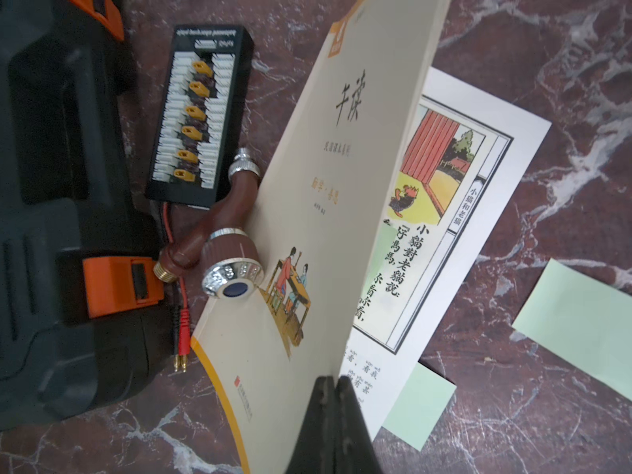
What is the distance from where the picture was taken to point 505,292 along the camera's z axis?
6.96 inches

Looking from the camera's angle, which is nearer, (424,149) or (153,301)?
(424,149)

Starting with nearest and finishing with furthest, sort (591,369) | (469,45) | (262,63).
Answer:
(591,369), (469,45), (262,63)

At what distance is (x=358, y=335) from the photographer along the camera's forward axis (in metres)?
0.199

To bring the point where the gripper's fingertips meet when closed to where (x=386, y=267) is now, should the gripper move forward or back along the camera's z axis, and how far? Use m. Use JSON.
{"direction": "forward", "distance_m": 0.101}

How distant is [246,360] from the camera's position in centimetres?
16.3

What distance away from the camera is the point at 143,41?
0.268 m

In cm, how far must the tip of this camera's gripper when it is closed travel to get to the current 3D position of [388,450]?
14.1

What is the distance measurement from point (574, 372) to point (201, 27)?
37.1cm

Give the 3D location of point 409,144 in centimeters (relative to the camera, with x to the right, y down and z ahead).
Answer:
(7.2, -6.6, 19.8)

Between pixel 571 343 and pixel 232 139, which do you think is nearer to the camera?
pixel 571 343

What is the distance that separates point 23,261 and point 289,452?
0.195 meters

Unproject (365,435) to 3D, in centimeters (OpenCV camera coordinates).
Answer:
(1.3, 4.7, 6.7)

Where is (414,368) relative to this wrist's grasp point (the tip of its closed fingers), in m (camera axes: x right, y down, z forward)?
(0.065, 0.038, 0.092)

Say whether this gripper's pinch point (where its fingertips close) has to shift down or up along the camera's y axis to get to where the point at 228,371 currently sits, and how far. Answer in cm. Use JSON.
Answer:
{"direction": "down", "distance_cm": 3.3}

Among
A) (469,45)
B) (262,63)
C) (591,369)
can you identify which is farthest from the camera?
(262,63)

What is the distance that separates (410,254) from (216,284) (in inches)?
5.31

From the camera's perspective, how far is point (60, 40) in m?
0.206

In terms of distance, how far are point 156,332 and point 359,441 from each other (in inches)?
7.77

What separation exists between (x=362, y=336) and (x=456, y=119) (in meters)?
0.168

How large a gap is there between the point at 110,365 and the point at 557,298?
0.294 m

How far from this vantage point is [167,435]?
23.4cm

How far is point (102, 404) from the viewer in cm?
18.0

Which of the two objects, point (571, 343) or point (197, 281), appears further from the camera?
point (197, 281)

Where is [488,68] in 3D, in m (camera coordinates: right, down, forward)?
(0.128, -0.117, 0.189)

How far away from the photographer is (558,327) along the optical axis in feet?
0.545

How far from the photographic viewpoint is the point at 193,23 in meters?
0.255
